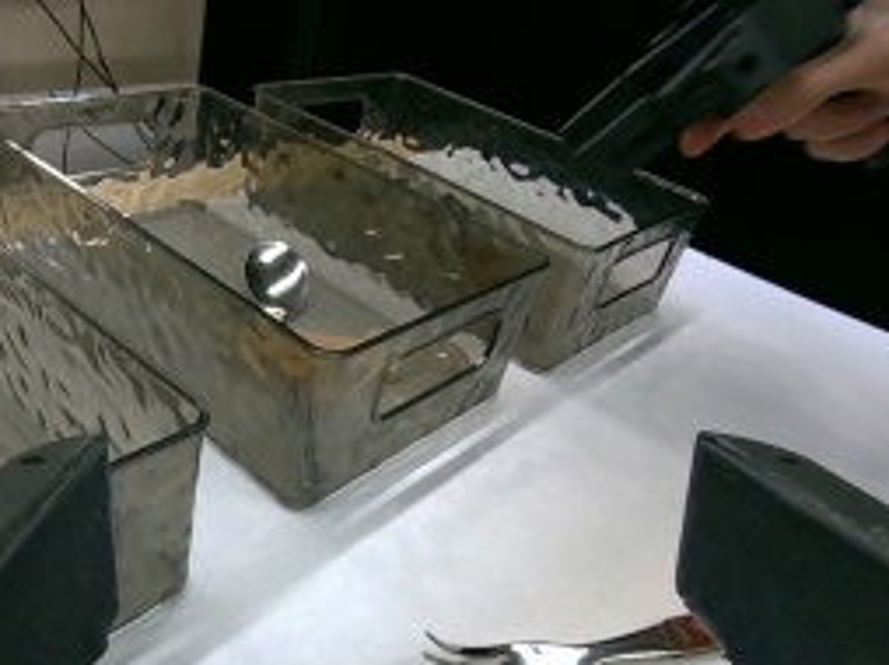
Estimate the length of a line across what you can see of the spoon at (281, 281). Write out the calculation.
Physical size: about 3.2 cm
Endpoints: (246, 281), (306, 281)
Size in the image = 306 - 246 = 60 px
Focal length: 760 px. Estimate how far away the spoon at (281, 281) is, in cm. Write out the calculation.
Depth = focal length * physical size / size in the image = 760 * 3.2 / 60 = 40.5 cm
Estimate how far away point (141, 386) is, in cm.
24.3
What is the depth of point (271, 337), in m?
0.268
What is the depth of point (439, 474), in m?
0.336
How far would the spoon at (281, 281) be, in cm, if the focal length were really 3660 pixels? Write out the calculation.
Depth = focal length * physical size / size in the image = 3660 * 3.2 / 60 = 195.2 cm
